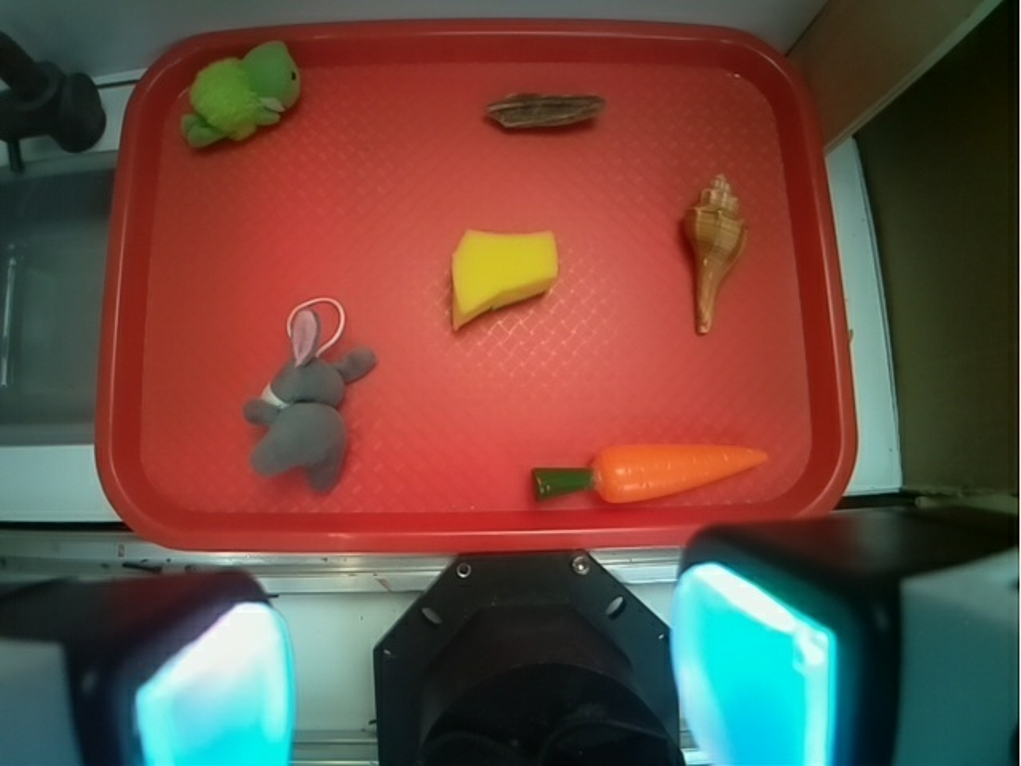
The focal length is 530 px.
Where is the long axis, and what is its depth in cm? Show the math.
Location: (544, 110)
Endpoints: (485, 112), (600, 112)
Size in the image = 600 - 485 = 115 px
True size ≈ 6.7 cm
Distance from the camera = focal length · true size / size in the image = 530 · 6.7 / 115 = 30.9 cm
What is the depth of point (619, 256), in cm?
29.8
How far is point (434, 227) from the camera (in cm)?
29.5
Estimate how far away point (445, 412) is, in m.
0.29
